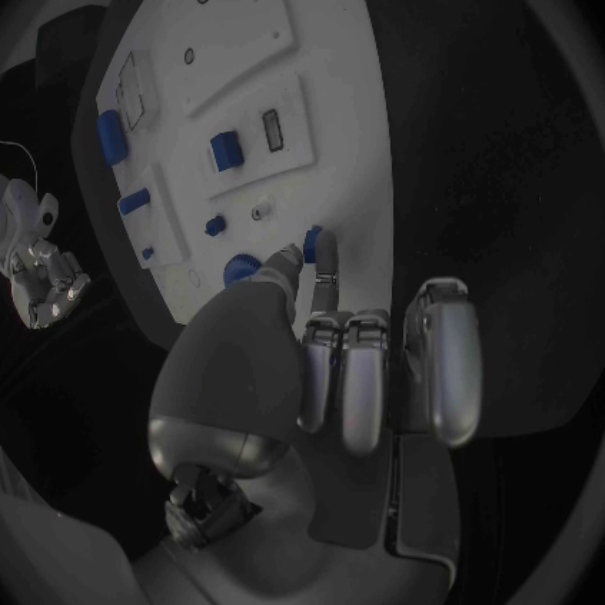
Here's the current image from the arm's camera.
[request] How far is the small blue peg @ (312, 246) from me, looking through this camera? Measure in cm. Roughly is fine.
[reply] 13 centimeters
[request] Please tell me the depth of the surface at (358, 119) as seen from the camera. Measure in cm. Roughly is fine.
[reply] 10 centimeters
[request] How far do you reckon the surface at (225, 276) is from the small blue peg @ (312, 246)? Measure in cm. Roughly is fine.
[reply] 11 centimeters
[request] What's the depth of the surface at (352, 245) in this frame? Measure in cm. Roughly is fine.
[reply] 14 centimeters
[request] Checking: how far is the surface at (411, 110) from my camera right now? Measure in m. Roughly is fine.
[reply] 0.09 meters
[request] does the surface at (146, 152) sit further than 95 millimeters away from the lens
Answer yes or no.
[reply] yes
